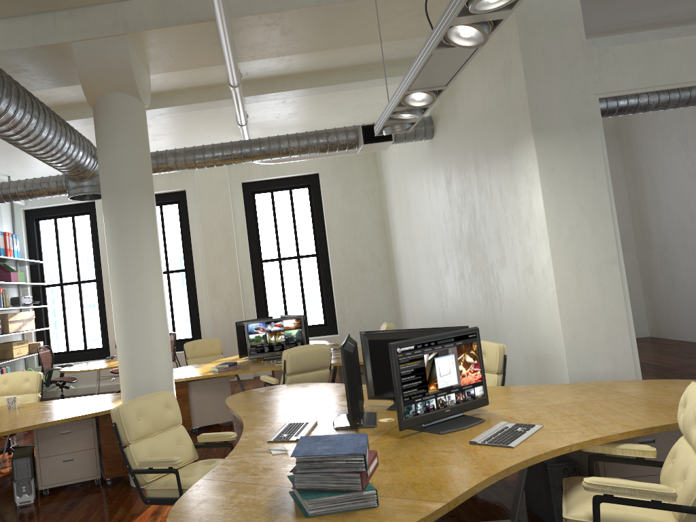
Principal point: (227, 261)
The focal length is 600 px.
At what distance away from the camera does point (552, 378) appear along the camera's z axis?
5326mm

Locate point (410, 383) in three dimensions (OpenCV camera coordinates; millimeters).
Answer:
(1071, 720, 3536)

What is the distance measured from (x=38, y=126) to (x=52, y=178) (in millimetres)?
3489

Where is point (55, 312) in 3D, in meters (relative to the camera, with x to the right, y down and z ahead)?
(-5.13, 1.53, 17.95)

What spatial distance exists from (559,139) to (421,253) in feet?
14.3

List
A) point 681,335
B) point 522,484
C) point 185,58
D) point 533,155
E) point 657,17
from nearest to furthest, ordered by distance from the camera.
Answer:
point 522,484 → point 533,155 → point 185,58 → point 657,17 → point 681,335

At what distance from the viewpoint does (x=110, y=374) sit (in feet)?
40.4

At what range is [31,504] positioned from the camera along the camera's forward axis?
17.8 feet

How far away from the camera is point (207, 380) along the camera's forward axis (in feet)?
25.2

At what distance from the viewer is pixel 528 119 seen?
5202mm

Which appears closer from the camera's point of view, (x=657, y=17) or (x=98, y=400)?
(x=98, y=400)

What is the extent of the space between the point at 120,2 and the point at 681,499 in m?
5.32

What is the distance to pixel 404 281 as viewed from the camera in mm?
10889

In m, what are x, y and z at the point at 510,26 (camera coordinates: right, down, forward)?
(2.51, -2.08, 5.35)

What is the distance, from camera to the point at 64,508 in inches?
206

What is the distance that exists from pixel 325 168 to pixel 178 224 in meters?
7.90

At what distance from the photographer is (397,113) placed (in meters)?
4.52

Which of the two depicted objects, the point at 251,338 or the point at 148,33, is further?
the point at 251,338

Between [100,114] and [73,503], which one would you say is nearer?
[73,503]

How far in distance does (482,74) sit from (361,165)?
602cm

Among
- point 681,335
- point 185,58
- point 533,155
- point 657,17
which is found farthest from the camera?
point 681,335

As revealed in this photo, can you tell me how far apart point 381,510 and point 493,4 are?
2.32m

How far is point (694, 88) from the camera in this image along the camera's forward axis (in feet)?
25.4
